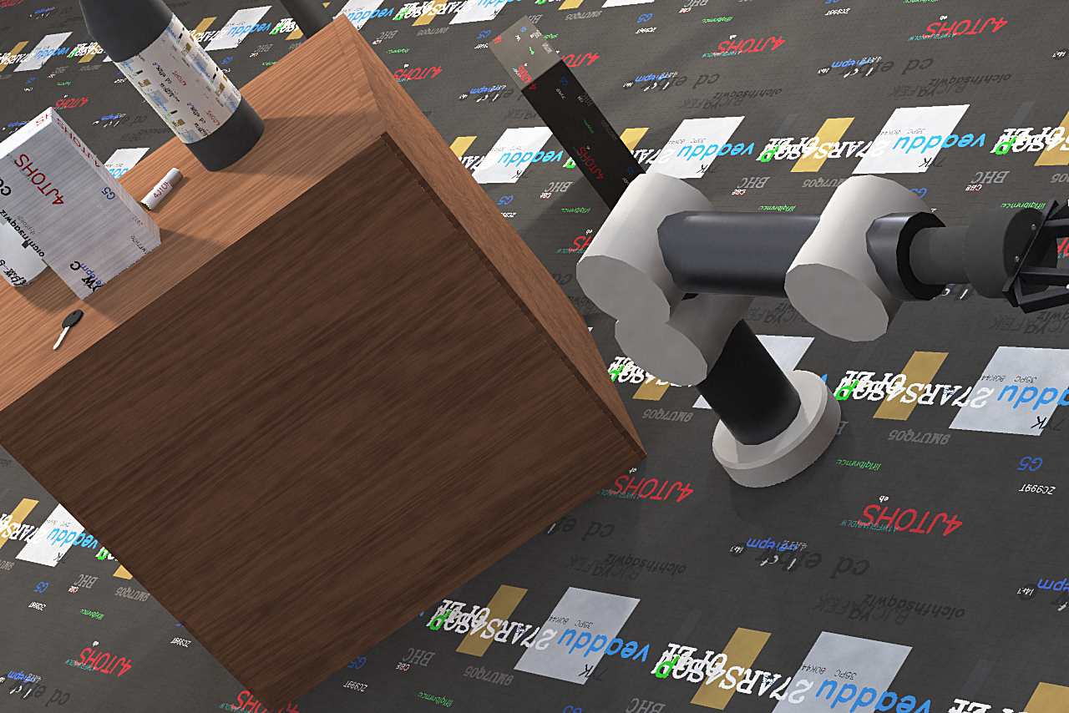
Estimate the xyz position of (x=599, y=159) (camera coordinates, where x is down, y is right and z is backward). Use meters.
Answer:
(-0.230, 0.076, -2.776)

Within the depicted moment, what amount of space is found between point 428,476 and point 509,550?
0.13 metres

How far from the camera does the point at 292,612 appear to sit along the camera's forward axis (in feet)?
8.06

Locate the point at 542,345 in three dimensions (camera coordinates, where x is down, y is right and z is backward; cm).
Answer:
(-1.1, 0.8, -236.2)

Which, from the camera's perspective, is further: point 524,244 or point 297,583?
point 524,244

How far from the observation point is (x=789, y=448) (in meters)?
2.27

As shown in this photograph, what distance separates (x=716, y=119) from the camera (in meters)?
2.87

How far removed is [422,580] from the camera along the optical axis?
2.47 meters

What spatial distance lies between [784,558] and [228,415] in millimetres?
562

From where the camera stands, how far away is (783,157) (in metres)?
2.72

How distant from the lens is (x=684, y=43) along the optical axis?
3.06 m

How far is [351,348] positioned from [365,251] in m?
0.10

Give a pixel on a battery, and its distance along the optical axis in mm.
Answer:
(162, 189), 2414 mm

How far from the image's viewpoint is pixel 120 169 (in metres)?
3.90

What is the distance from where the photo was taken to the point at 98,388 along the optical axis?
228.9 cm

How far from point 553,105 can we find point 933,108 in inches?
17.10

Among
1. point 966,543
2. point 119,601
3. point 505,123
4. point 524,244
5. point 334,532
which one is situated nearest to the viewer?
point 966,543

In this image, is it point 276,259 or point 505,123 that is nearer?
point 276,259
